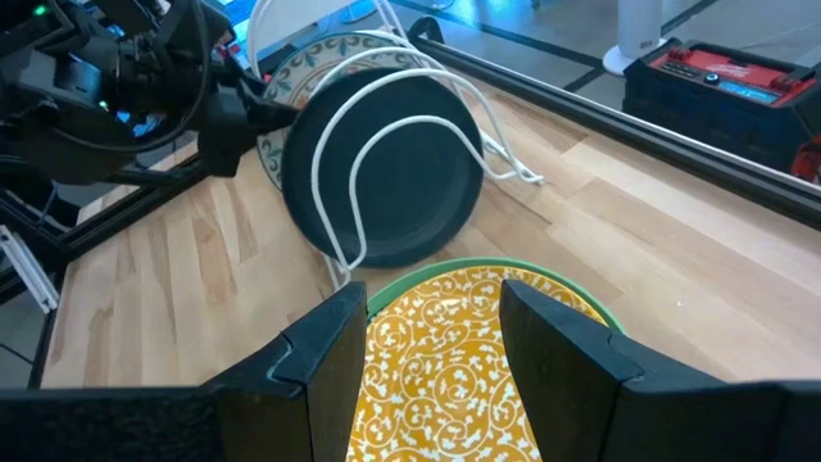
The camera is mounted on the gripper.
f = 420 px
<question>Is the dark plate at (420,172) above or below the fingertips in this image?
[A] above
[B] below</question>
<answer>[A]</answer>
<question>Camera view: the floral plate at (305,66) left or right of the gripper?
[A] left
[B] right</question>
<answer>[A]</answer>
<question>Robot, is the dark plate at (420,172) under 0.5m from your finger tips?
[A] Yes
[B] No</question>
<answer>[A]</answer>
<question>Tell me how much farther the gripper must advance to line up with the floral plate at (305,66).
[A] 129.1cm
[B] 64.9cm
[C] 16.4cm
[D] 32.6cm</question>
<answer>[D]</answer>
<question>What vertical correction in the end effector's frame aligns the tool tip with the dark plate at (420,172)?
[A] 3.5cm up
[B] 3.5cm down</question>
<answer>[B]</answer>
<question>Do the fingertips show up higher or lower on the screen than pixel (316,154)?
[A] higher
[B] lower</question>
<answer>[B]</answer>
